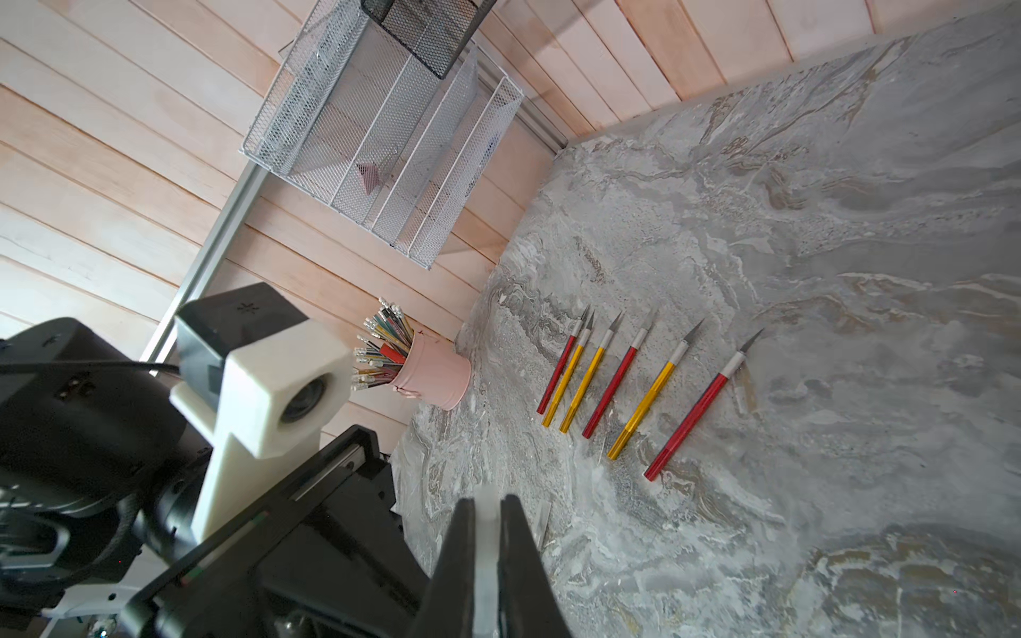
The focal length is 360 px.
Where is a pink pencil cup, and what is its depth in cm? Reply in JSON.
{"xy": [434, 375], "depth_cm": 57.1}
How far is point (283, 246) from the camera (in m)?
0.633
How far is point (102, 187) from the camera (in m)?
0.532
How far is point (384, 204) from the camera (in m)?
0.599
